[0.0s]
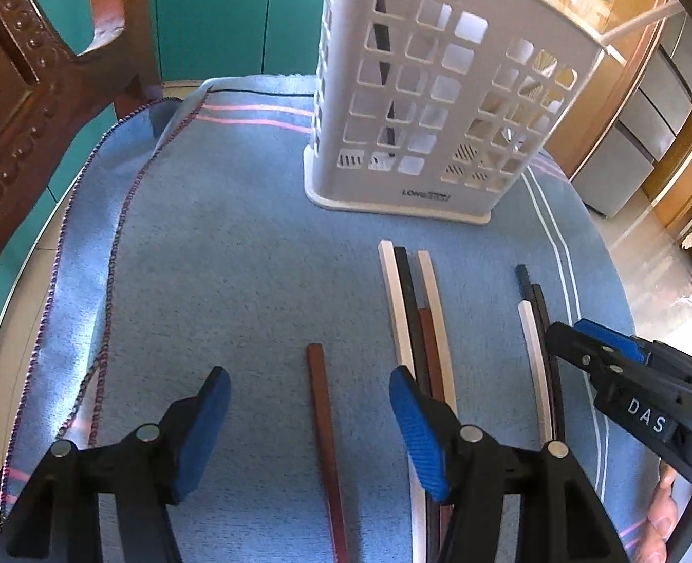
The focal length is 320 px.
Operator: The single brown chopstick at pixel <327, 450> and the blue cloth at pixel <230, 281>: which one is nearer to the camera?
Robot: the single brown chopstick
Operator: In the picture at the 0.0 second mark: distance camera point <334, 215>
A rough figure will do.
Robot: ~18 centimeters
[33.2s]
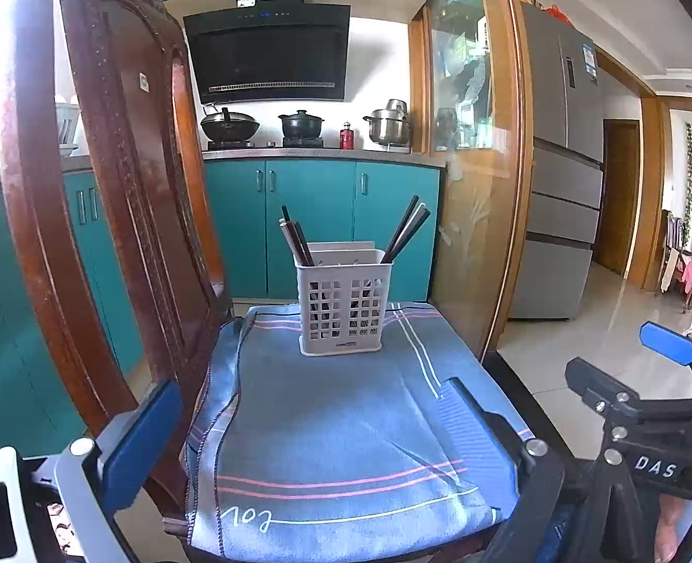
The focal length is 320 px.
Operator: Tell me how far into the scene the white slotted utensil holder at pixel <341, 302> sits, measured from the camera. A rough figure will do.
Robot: ~47 centimeters
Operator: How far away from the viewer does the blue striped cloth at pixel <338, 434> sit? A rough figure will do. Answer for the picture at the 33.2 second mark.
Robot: ~34 centimeters
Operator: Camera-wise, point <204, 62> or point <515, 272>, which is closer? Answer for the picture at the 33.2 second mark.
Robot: point <515, 272>
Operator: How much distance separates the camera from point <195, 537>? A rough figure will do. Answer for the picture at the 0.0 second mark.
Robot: ~8 centimeters
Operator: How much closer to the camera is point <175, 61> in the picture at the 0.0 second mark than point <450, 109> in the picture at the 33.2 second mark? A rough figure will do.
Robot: 48 centimeters
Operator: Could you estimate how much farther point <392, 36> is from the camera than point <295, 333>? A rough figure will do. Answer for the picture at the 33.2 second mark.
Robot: ~105 centimeters
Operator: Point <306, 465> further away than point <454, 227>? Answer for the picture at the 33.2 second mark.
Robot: nope
